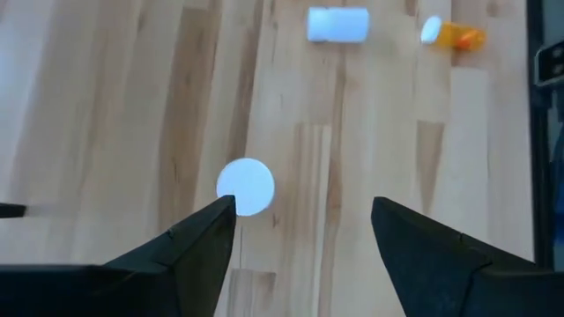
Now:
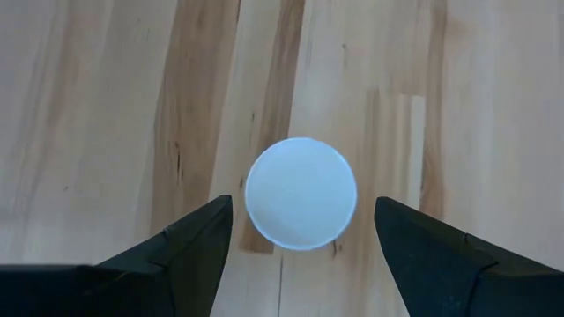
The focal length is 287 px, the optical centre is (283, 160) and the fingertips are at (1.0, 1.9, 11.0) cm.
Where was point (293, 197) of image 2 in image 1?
[242, 188]
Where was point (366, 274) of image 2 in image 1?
[293, 237]
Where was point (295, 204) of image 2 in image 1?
[243, 192]
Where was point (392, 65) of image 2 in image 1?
[311, 106]
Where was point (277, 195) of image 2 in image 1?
[233, 187]
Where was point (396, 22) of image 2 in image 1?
[314, 78]
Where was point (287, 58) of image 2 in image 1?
[244, 104]
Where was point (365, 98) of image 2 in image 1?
[293, 128]
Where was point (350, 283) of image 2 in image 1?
[284, 243]
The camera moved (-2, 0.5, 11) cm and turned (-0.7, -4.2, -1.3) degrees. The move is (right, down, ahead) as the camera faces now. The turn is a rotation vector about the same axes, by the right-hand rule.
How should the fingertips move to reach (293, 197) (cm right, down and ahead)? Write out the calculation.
Match in image 1: (242, 188)
Lens distortion: small
With the camera's turn undone = (242, 188) rotated by (0.7, 4.2, 1.3) degrees = (263, 184)
Shift in x = 263 − 293 = -30 px
Pixels from centre = 263 − 283 = -20 px
Depth = (focal length × move right − pixels from centre × move ahead) / shift = (287 × (-2) − (-20) × 11) / (-30) = (-574 − (-220)) / (-30) = -354 / (-30) = 11.8 cm
Right of the camera = (x − centre x) × depth / focal length = (293 − 283) × 11.8 / 287 = 0.4 cm
Down from the camera = (y − centre y) × depth / focal length = (197 − 160) × 11.8 / 287 = 1.5 cm
Offset = (right, down, depth) − fingertips = (0.4, 1.5, 11.8) − (1.0, 1.9, 11.0) = (-0.6, -0.4, 0.8) cm
Between the fingers? maybe
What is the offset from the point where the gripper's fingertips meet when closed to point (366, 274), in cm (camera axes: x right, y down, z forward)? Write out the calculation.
Match in image 1: (293, 237)
Lens distortion: small
With the camera's turn undone = (293, 237) rotated by (0.7, 4.2, 1.3) degrees = (312, 234)
Shift in x = 312 − 366 = -54 px
Pixels from centre = 312 − 283 = 29 px
Depth = (focal length × move right − pixels from centre × move ahead) / shift = (287 × (-2) − 29 × 11) / (-54) = (-574 − 319) / (-54) = -893 / (-54) = 16.5 cm
Right of the camera = (x − centre x) × depth / focal length = (366 − 283) × 16.5 / 287 = 4.8 cm
Down from the camera = (y − centre y) × depth / focal length = (274 − 160) × 16.5 / 287 = 6.6 cm
Offset = (right, down, depth) − fingertips = (4.8, 6.6, 16.5) − (1.0, 1.9, 11.0) = (3.8, 4.7, 5.5) cm
Between the fingers? no
